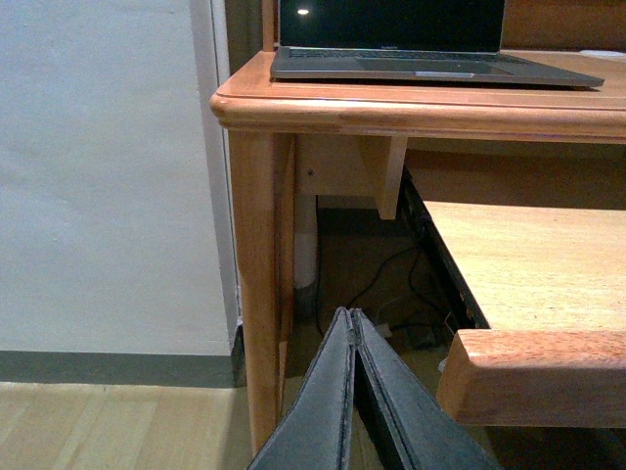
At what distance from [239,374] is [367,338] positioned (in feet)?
2.95

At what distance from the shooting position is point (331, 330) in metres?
0.09

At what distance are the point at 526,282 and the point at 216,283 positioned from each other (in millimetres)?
616

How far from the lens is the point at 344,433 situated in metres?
0.06

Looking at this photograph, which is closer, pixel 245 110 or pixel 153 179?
pixel 245 110

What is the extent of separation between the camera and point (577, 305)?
222 mm

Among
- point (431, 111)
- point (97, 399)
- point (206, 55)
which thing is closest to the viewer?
point (431, 111)

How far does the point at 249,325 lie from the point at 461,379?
0.29 metres

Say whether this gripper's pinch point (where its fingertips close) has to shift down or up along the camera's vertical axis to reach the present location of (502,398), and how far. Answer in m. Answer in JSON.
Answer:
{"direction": "down", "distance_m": 0.048}

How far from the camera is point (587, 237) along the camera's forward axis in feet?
0.96

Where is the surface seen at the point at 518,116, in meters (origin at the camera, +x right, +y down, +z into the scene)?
(0.154, -0.093, 0.289)

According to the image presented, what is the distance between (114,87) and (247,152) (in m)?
0.38

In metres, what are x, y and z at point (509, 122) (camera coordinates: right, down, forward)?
(0.147, -0.088, 0.290)

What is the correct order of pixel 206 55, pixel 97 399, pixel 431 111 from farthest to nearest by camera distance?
pixel 97 399 > pixel 206 55 > pixel 431 111

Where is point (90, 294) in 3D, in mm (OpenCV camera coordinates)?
(-442, 107, 772)

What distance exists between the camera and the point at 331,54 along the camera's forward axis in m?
0.45

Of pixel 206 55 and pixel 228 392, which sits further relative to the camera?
pixel 228 392

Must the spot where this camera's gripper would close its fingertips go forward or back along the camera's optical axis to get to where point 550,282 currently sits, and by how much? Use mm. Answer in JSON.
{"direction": "forward", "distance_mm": 139}

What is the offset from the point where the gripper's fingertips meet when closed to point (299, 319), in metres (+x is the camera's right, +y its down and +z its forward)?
(-0.045, 0.201, 1.001)

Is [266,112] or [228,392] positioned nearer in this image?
[266,112]

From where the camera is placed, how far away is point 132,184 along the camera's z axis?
2.142 feet

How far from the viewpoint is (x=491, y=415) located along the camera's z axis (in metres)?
0.18

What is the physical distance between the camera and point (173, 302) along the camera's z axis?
78.5 centimetres

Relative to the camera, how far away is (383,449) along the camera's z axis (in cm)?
7.0

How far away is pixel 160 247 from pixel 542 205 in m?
0.61

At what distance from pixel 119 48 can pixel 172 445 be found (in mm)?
737

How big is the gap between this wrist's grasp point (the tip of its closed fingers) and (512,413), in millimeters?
124
